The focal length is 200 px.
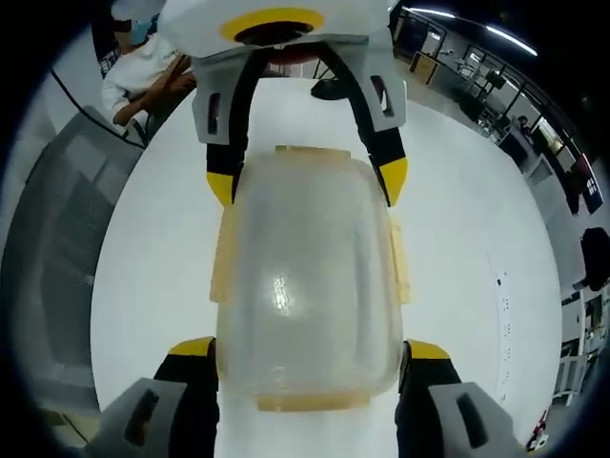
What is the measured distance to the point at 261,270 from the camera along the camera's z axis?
143 millimetres

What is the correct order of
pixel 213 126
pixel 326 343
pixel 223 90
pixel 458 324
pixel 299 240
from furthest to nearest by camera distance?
1. pixel 458 324
2. pixel 299 240
3. pixel 326 343
4. pixel 213 126
5. pixel 223 90

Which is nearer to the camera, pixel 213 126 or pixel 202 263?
pixel 213 126

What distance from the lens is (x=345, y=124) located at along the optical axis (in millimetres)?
291

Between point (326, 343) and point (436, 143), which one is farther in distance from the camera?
point (436, 143)

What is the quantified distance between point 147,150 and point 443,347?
522 mm

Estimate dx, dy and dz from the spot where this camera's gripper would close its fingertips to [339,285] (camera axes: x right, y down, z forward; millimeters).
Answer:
(13, -25, 13)

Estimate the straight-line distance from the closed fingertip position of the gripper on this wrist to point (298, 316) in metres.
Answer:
0.017

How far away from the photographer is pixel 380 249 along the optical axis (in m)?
0.153

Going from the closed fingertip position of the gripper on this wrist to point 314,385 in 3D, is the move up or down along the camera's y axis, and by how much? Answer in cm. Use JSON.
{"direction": "down", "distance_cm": 3.8}

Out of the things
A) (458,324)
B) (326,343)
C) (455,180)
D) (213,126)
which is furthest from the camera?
(455,180)

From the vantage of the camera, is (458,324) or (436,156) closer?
(458,324)

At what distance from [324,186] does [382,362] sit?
14.9cm

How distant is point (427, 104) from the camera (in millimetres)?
2029

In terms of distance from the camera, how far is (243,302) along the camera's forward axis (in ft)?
0.431

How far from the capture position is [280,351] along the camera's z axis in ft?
0.391

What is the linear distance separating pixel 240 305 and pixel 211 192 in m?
0.149

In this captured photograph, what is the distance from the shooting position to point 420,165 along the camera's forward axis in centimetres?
27.3

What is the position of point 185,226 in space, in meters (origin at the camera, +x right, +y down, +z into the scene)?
(-0.133, -0.019, 0.194)

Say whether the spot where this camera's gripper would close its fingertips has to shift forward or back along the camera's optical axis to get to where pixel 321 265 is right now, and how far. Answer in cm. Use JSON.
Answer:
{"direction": "forward", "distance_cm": 1.9}

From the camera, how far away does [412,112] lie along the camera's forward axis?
1.183 ft

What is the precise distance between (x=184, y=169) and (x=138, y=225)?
98 mm

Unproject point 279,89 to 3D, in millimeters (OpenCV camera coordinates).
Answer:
(-56, -330, 334)

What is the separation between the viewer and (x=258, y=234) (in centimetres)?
15.3

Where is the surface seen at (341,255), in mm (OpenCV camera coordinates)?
(27, 9, 150)

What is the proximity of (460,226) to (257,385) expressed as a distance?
316mm

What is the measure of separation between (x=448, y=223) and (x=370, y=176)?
0.156 meters
